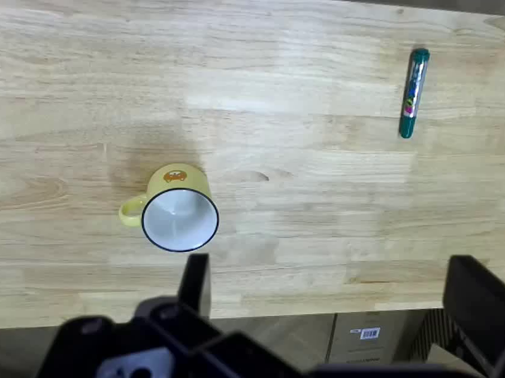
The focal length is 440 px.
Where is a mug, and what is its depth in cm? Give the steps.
Location: (177, 220)
Edge pixels: (148, 239), (207, 181)
Size in pixels = sqrt((207 - 148)^2 + (239 - 181)^2) = 83 px
Physical size: about 10.5 cm
Depth = focal length * physical size / size in pixels = 440 * 10.5 / 83 = 55.7 cm
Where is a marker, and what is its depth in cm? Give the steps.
Location: (420, 55)
Edge pixels: (402, 137), (421, 48)
Size in pixels = sqrt((421 - 402)^2 + (137 - 48)^2) = 91 px
Physical size: about 11.8 cm
Depth = focal length * physical size / size in pixels = 440 * 11.8 / 91 = 57.1 cm
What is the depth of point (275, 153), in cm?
61.6
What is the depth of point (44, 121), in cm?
54.3
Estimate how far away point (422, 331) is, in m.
1.878
